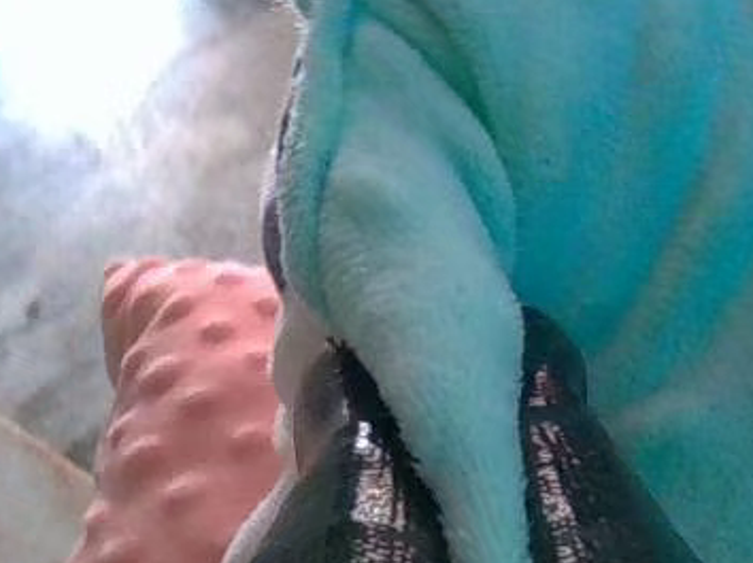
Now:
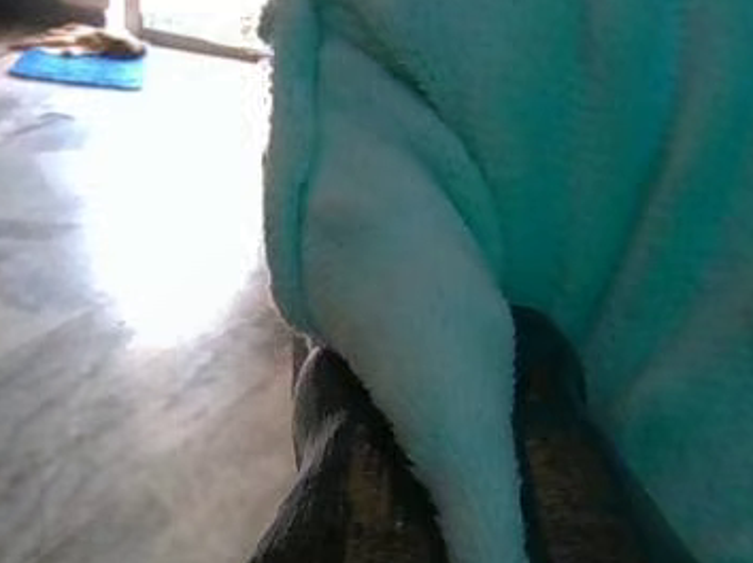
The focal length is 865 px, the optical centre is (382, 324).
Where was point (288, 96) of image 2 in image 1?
moved
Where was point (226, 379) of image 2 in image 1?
[171, 25]
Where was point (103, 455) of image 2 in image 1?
[19, 78]
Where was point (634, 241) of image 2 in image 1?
moved
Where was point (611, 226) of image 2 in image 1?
moved
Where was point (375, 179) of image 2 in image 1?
moved
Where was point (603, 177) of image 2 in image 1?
moved
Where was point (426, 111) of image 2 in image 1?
moved
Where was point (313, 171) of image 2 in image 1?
moved
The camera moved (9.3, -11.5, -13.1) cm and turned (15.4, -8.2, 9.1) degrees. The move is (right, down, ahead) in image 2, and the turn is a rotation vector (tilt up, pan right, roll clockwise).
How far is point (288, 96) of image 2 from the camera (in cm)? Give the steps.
Match in image 1: it moved, so can't triangulate
Depth by eye ≈ 9.0 cm
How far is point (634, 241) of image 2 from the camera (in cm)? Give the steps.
Match in image 1: it moved, so can't triangulate
Depth by eye ≈ 9.5 cm
